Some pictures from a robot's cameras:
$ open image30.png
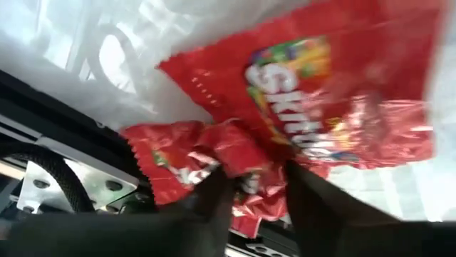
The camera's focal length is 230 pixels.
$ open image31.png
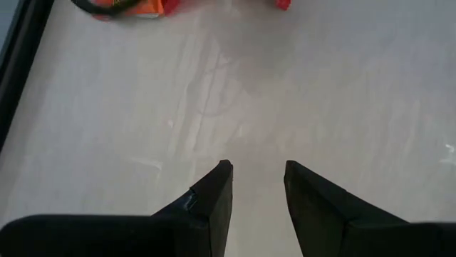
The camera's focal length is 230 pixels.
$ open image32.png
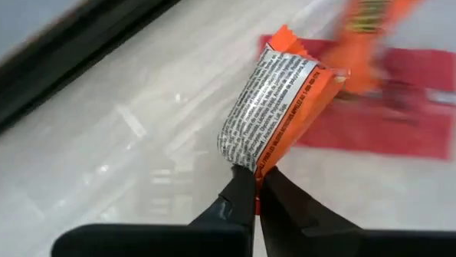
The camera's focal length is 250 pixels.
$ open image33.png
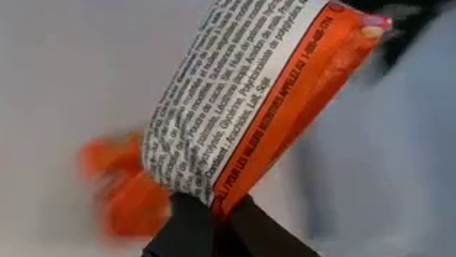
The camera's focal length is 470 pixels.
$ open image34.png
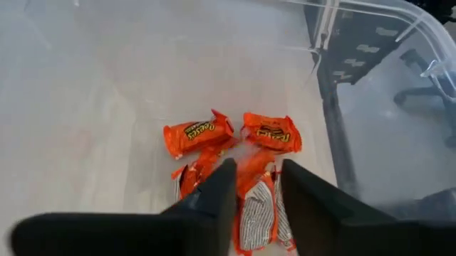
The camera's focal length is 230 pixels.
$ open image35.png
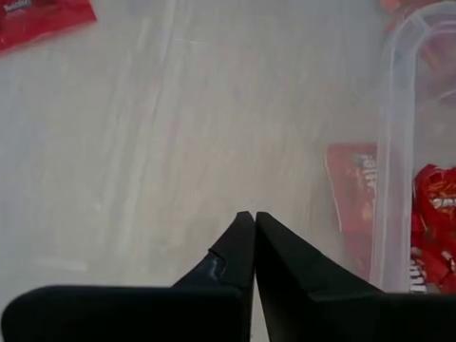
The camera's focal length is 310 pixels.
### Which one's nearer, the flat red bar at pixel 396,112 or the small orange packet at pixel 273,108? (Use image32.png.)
The small orange packet

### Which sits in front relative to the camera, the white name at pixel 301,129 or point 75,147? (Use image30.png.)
The white name at pixel 301,129

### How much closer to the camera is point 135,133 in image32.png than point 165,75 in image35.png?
15 cm

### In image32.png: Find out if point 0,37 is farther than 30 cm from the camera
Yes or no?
No

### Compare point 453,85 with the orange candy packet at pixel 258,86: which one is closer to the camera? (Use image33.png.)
The orange candy packet at pixel 258,86

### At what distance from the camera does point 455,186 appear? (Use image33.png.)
About 147 cm

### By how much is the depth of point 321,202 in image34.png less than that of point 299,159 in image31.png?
18 cm

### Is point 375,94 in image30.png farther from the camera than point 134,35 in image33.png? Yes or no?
No

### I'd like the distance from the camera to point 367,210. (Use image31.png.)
About 6 cm

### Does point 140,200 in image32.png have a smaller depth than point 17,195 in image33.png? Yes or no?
Yes

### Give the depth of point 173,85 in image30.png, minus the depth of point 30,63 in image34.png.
-15 cm

